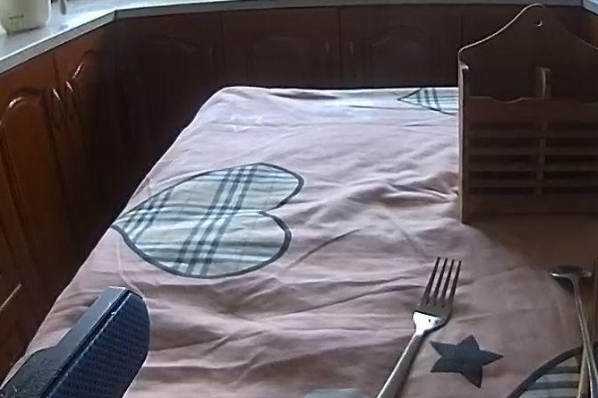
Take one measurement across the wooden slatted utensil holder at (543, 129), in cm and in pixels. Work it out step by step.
Actual size ≈ 19.2 cm
Edges: (542, 5), (542, 217)
Apparent size = 217 - 5 = 212 px
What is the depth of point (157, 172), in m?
0.599
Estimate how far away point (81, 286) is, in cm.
37.9
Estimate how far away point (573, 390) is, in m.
0.290
